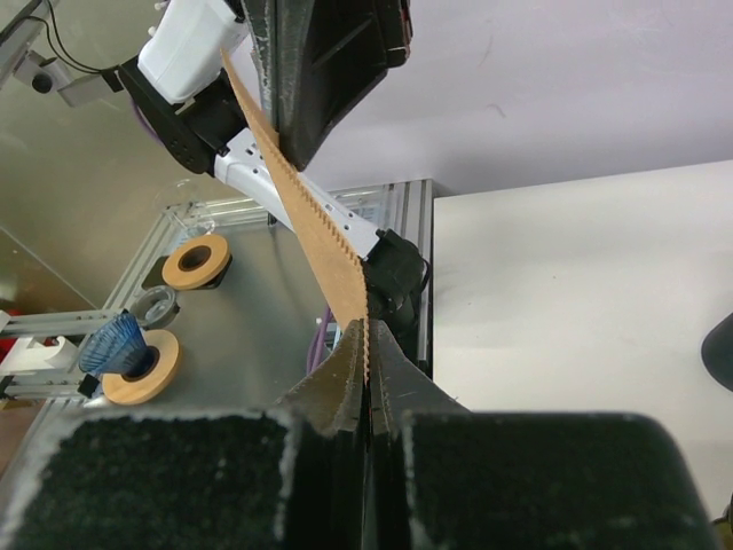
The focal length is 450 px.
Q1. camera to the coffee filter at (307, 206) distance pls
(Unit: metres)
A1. about 0.144 metres

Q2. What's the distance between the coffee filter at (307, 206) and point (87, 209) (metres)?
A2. about 1.430 metres

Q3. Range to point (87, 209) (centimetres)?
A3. about 130.5 centimetres

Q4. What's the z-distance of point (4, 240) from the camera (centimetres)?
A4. about 142.1 centimetres

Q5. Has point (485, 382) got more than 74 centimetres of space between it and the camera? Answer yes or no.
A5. no

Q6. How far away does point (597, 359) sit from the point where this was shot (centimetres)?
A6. about 51.1 centimetres

